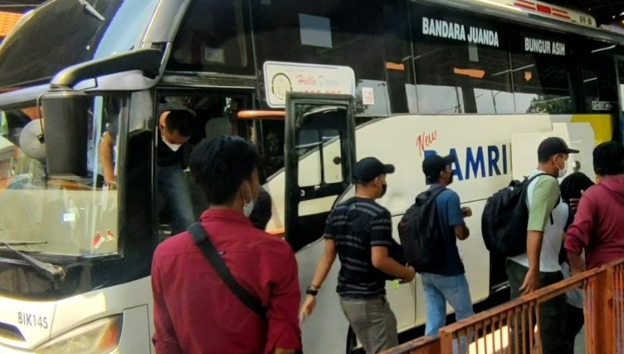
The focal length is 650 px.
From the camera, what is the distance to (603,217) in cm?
408

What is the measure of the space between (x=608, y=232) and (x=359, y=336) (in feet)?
5.83

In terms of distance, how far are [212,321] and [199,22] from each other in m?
2.72

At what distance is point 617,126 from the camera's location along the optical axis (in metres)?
9.09

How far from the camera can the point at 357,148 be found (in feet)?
17.7

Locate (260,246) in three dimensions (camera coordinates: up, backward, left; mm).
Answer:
(-245, -2288, 177)

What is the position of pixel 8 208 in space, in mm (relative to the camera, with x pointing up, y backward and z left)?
(-213, -4571, 2061)

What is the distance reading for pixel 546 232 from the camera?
4.78m

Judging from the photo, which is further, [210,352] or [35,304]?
[35,304]

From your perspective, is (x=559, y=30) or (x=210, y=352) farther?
(x=559, y=30)

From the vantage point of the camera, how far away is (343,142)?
529 centimetres

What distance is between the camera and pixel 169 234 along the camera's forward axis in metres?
4.27

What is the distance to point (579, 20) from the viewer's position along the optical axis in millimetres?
8835

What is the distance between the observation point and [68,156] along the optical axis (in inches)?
136

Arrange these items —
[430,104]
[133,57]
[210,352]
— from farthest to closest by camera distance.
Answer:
[430,104], [133,57], [210,352]

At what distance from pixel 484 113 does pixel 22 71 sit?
4.35 meters

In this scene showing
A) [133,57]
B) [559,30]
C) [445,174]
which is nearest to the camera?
[133,57]

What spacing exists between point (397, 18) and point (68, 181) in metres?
3.29

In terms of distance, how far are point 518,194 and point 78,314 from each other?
122 inches

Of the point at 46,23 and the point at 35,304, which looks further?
the point at 46,23

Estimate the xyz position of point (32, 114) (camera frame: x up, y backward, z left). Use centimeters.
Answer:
(41, -442, 183)

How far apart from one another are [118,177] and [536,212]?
280 cm

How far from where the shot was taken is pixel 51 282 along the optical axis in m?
4.03
